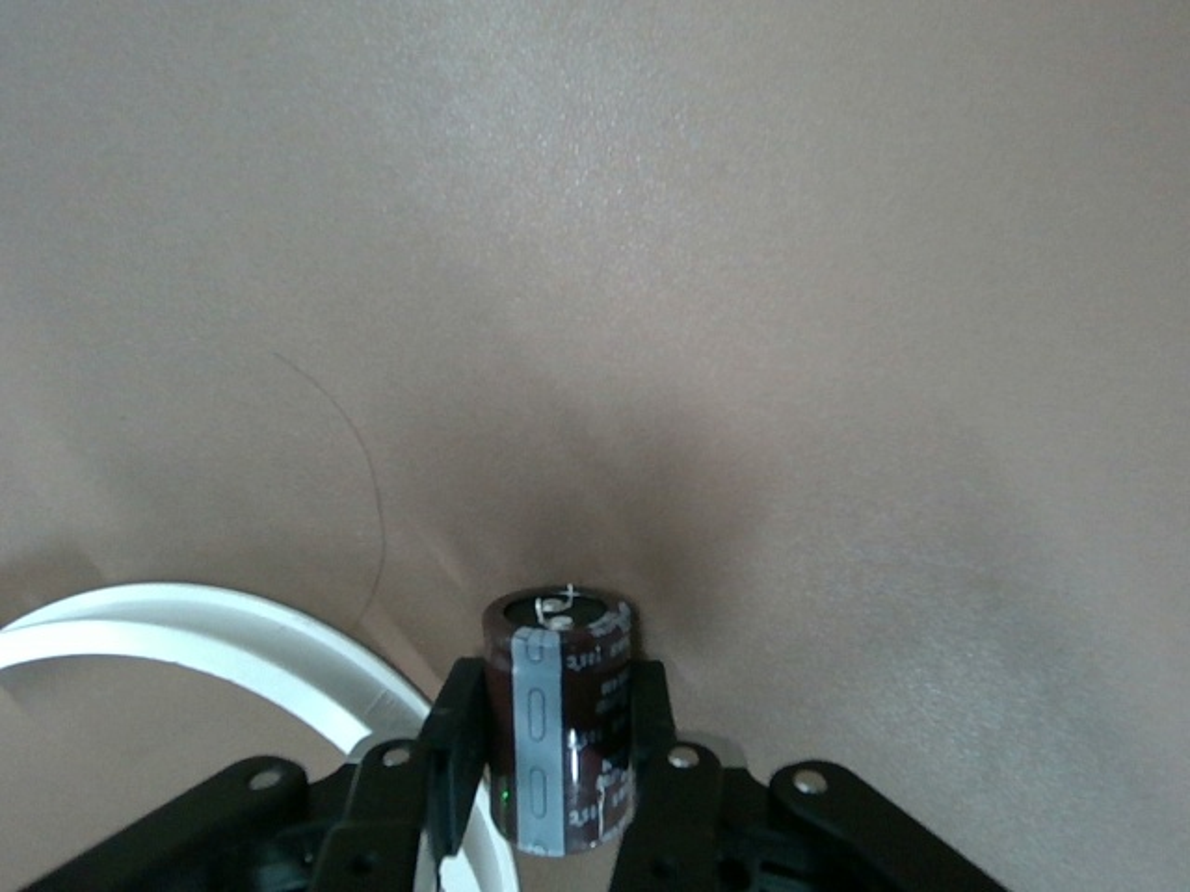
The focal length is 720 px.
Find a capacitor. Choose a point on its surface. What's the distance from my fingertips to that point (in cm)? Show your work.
Where the fingertips would meet: at (555, 726), depth ≈ 16.4 cm
Capacitor: at (555, 640), depth ≈ 13.4 cm
Forward = object depth − fingertip depth = 13.4 − 16.4 = -3.0 cm
Right of the fingertips ≈ 0.2 cm
Down from the fingertips ≈ -2.8 cm
Straight-line distance = √(forward² + right² + down²) = √((-3.0)² + 0.2² + (-2.8)²) = 4.1 cm
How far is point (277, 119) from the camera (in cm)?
15.0
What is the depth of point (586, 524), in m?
0.158
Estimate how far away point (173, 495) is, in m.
0.166
